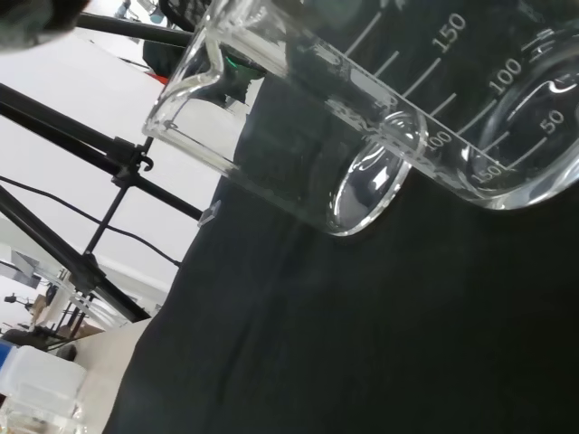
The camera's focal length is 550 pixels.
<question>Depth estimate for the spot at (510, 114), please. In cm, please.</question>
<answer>13.4 cm</answer>
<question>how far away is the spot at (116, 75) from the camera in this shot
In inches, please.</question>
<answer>85.8 in</answer>
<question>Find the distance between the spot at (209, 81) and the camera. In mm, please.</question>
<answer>192 mm</answer>
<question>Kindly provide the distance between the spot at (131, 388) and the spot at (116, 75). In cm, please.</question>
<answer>195.6 cm</answer>
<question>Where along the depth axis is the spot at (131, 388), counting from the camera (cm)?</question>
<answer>43.8 cm</answer>
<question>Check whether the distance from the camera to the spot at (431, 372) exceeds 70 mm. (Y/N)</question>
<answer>Y</answer>
